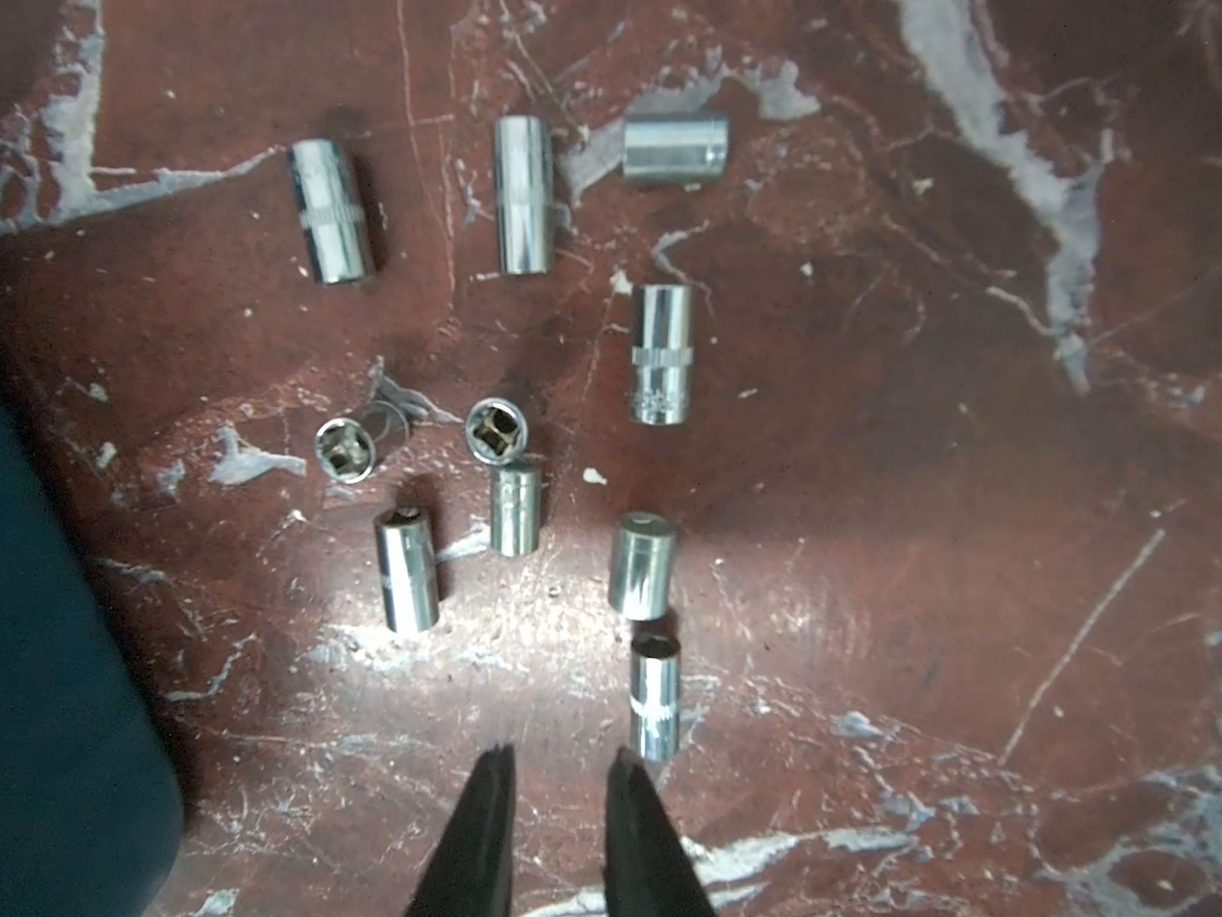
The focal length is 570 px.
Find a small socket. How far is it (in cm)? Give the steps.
Position in the image: (497, 427)
Endpoints: (464, 431), (528, 431)
Apparent size = 528 - 464 = 64 px
Physical size ≈ 1.3 cm
Distance from the camera = focal length × physical size / apparent size = 570 × 1.3 / 64 = 11.6 cm
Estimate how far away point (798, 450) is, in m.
0.125
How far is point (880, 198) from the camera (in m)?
0.110
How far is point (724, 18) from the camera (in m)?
0.106
